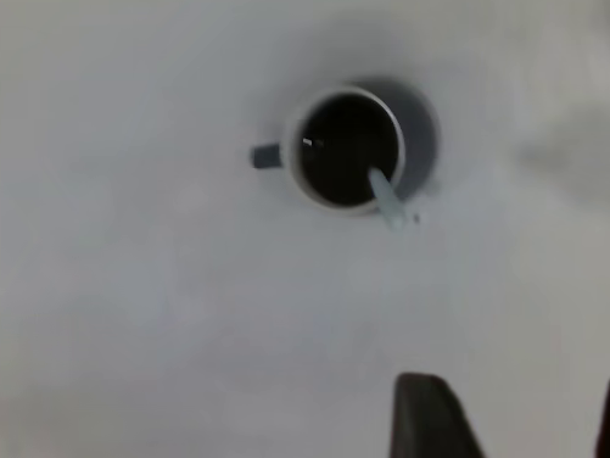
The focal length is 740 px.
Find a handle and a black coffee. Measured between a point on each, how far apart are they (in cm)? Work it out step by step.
Handle: pixel (266, 156), depth ≈ 52.4 cm
Black coffee: pixel (350, 137), depth ≈ 50.8 cm
Difference across the image ≈ 5.8 cm
Depth difference = 52.4 - 50.8 = 1.6 cm
Distance = √(difference across the image² + depth difference²) = √(5.8² + 1.6²) = 6.0 cm
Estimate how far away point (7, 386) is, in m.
0.726
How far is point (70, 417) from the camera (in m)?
0.700
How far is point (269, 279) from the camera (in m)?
0.598
